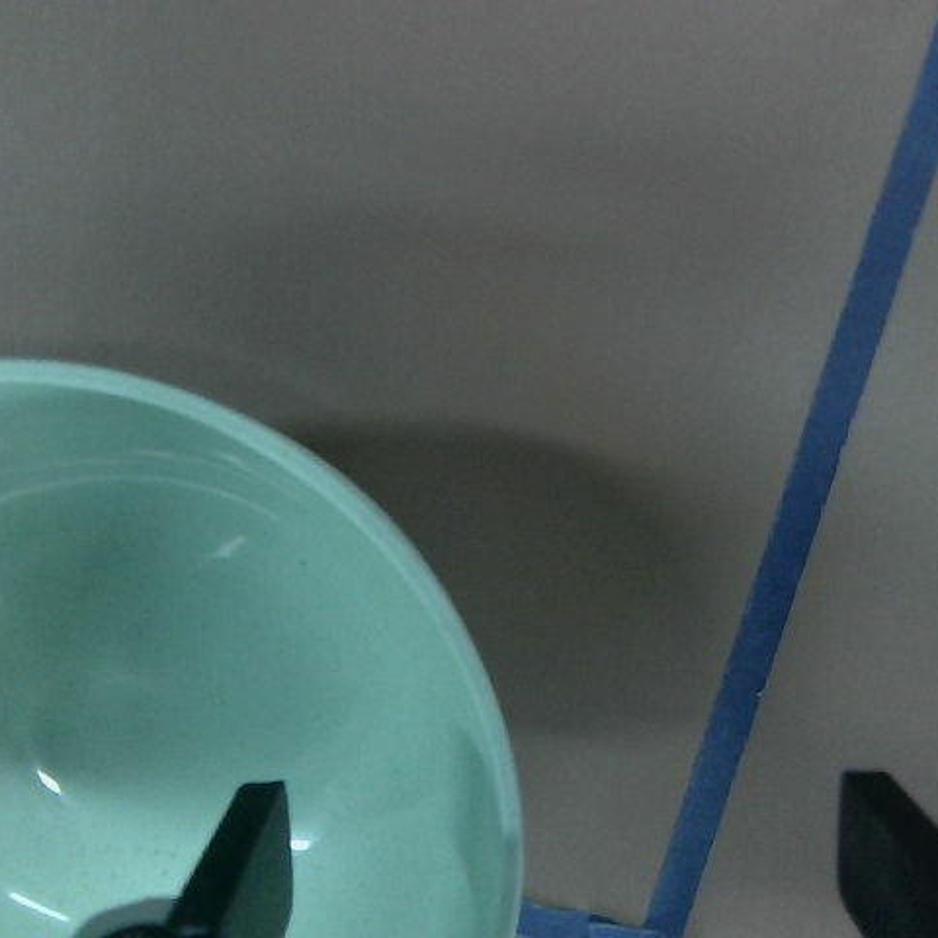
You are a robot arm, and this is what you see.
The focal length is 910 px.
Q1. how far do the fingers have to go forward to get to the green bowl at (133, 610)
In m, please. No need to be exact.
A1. 0.03

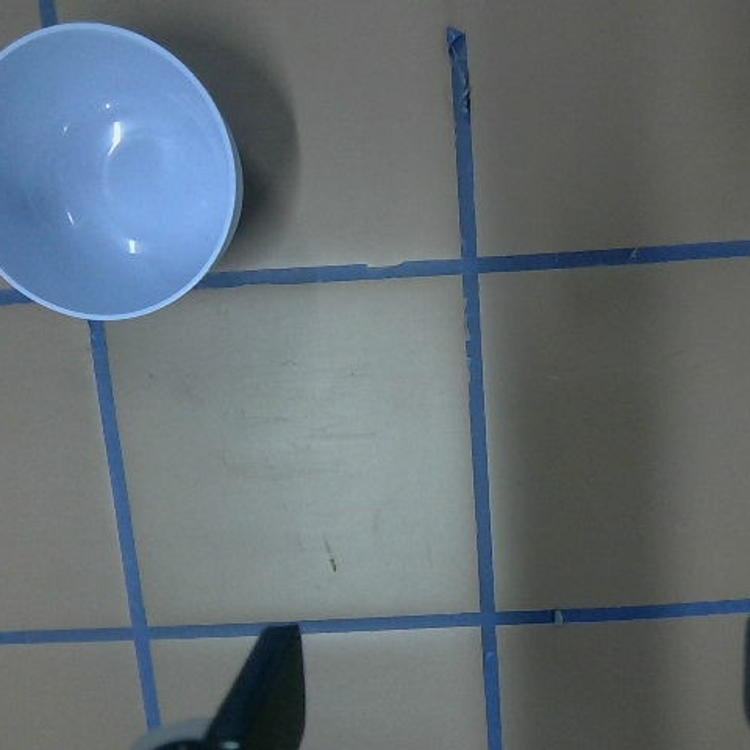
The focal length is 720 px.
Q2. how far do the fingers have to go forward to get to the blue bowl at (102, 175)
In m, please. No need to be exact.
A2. 0.29

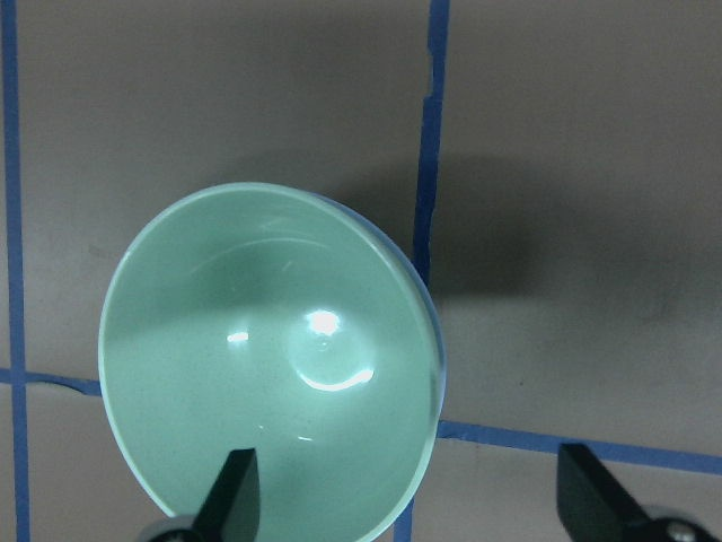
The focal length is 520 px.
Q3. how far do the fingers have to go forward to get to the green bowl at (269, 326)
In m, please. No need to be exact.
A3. 0.14

